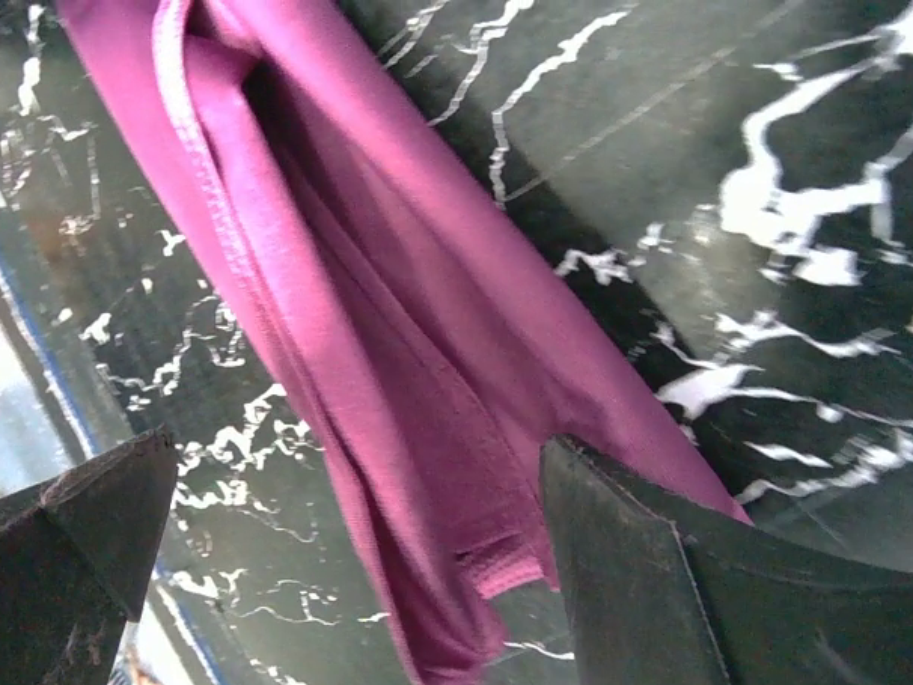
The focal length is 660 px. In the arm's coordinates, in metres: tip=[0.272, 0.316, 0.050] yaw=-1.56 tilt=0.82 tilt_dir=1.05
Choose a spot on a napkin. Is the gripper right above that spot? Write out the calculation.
Napkin: pixel (351, 271)
Going straight down, the gripper lands at: (354, 445)
Offset right in the image ~ -0.023 m
Offset up in the image ~ 0.030 m
Image right, in the arm's axes = (cos(yaw), sin(yaw)) = (cos(-1.56), sin(-1.56)) = (0.011, -1.000)
Image up, in the arm's axes = (-sin(yaw), cos(yaw)) = (1.000, 0.011)
Move = offset right * image right + offset up * image up = -0.023 * (0.011, -1.000) + 0.030 * (1.000, 0.011) = (0.030, 0.023) m
Goal = tip + move = (0.272, 0.316) + (0.030, 0.023) = (0.302, 0.339) m
Distance to move = sqrt(0.030**2 + 0.023**2) = 0.038 m
Lined up (within 0.02 m)? 0.038 >= 0.02, so no
